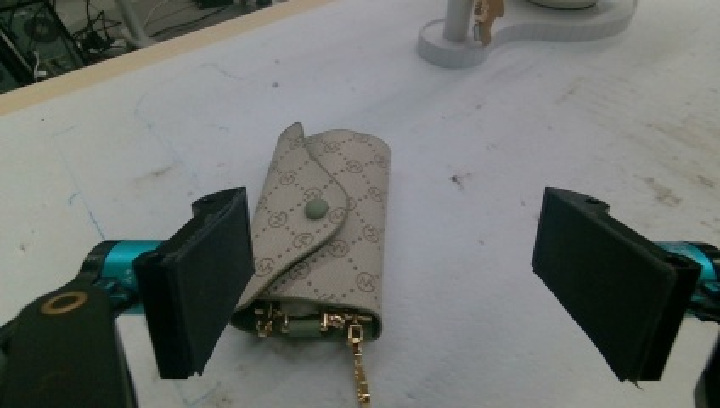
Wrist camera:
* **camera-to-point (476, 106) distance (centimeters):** 25.9
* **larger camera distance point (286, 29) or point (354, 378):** point (286, 29)
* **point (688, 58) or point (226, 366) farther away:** point (688, 58)
